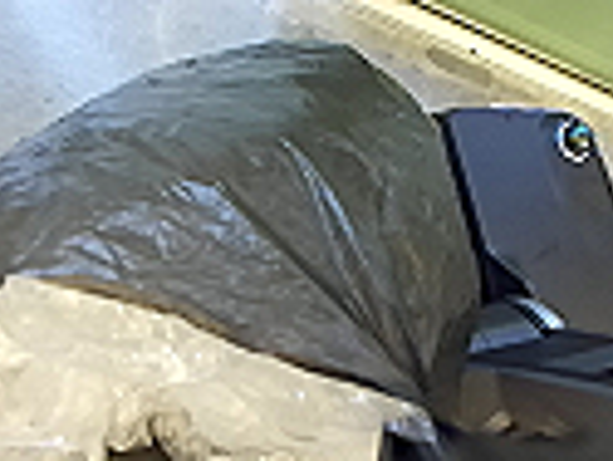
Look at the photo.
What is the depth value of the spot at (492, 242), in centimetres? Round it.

roughly 51 cm

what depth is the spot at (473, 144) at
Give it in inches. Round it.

roughly 21 in

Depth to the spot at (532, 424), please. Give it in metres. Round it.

roughly 0.23 m

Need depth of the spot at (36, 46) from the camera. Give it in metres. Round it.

roughly 0.71 m

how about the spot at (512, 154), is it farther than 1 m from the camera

no

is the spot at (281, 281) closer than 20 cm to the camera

yes

